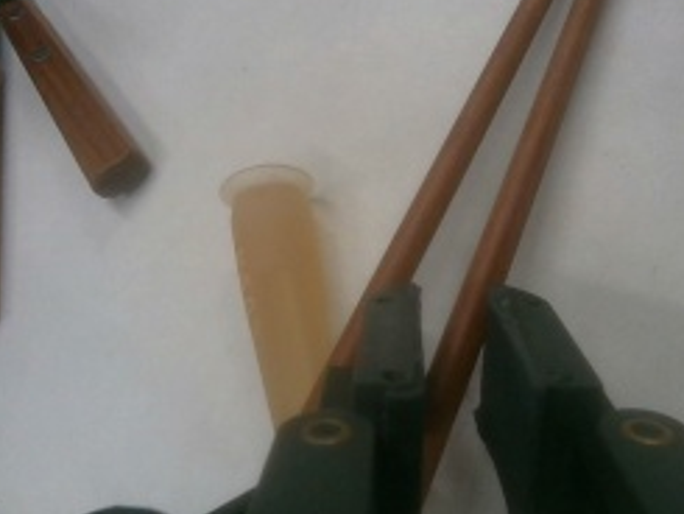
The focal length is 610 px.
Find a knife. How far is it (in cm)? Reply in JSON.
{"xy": [110, 157], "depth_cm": 16.4}
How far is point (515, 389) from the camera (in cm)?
7.5
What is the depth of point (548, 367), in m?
0.071
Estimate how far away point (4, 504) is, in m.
0.166
